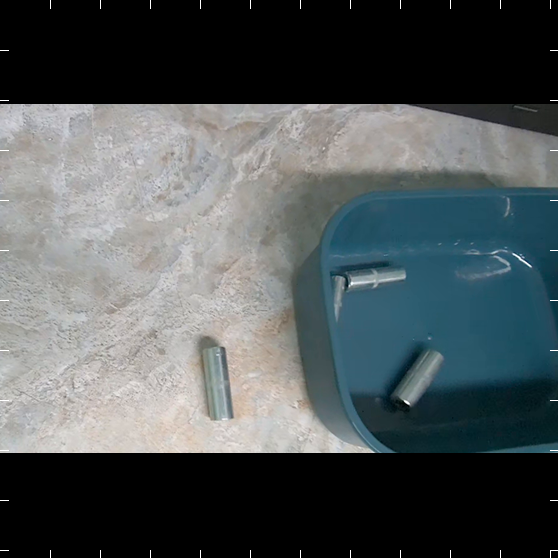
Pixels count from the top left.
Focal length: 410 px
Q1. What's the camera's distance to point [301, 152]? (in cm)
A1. about 37.3 centimeters

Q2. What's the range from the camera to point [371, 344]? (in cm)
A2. about 34.1 centimeters

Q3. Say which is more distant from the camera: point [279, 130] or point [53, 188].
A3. point [279, 130]

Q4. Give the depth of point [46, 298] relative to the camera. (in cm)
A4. about 25.6 centimeters

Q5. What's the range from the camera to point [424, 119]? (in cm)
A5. about 43.2 centimeters

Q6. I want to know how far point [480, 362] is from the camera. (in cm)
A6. about 37.3 centimeters

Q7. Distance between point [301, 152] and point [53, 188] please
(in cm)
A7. about 20.4 centimeters

